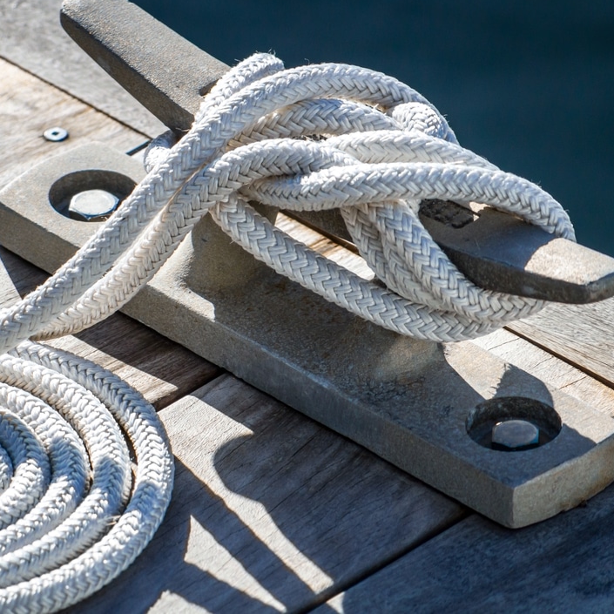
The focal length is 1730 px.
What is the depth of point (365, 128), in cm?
69.2
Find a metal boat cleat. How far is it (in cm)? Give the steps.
Pixel: (318, 333)
Opposite edges: (87, 145), (610, 481)
Apparent size = √((610 - 87)² + (481 - 145)²) = 622 px
Real size ≈ 25.0 cm
Distance = focal length × real size / apparent size = 1730 × 25.0 / 622 = 69.5 cm
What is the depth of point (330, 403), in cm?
69.6
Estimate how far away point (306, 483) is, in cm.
68.1
